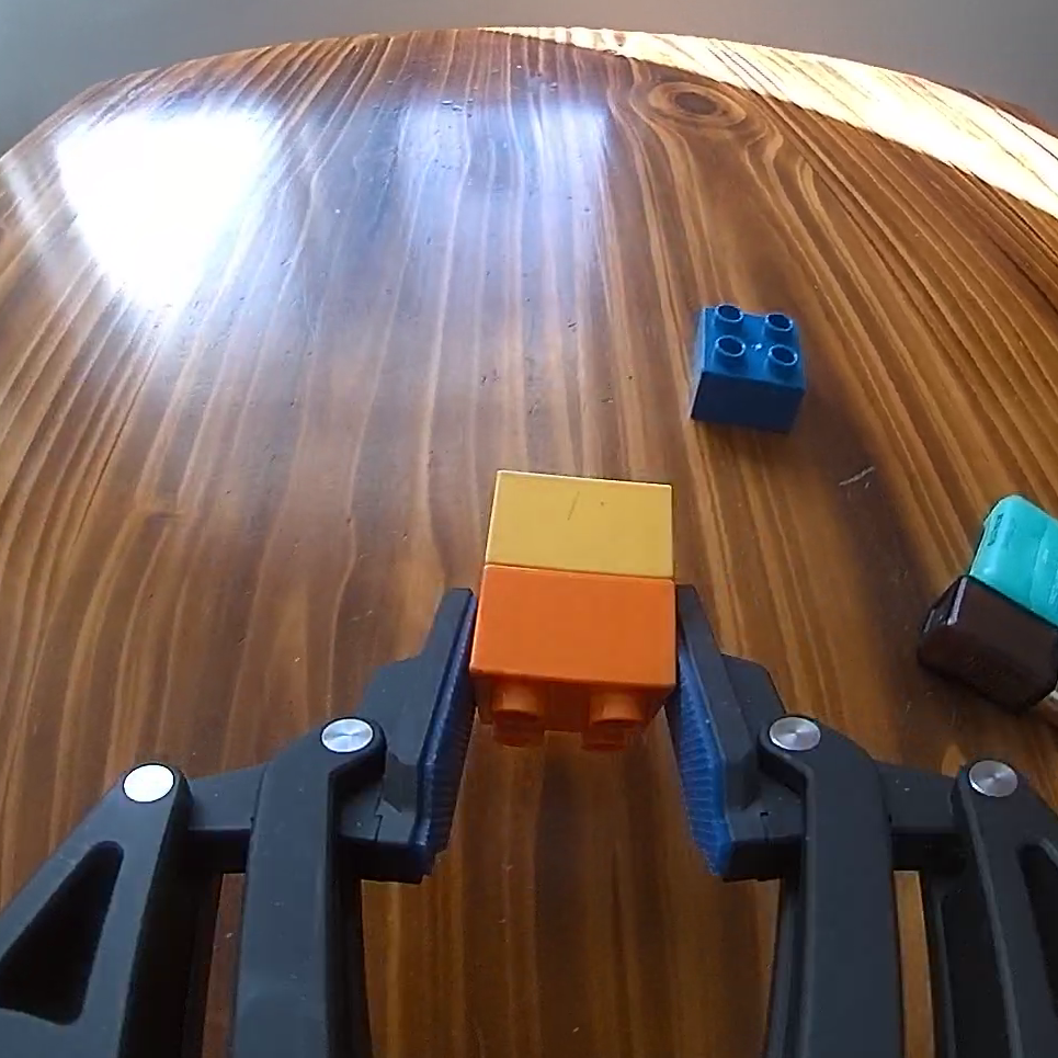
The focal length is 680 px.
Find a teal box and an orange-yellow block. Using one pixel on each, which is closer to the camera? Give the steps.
Teal box: pixel (1033, 559), depth ≈ 14.7 cm
Orange-yellow block: pixel (576, 652), depth ≈ 9.7 cm
Depths: 9.7 < 14.7
Closer to the camera: orange-yellow block
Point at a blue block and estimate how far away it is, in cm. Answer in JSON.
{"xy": [747, 376], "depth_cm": 18.5}
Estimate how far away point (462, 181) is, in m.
0.30
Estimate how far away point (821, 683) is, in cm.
14.4
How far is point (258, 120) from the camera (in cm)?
36.0
